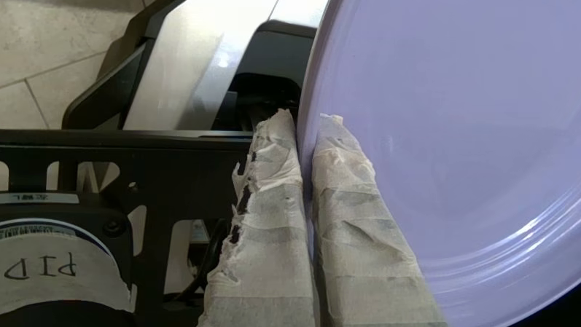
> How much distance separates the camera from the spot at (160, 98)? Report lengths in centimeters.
45.3 centimeters
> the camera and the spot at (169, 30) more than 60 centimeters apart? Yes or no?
no
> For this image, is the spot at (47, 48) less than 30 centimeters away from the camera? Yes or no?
no
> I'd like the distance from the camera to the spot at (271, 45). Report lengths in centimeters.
47.8 centimeters
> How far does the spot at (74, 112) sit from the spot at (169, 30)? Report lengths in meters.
0.117 meters
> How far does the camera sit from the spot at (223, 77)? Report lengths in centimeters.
46.6 centimeters
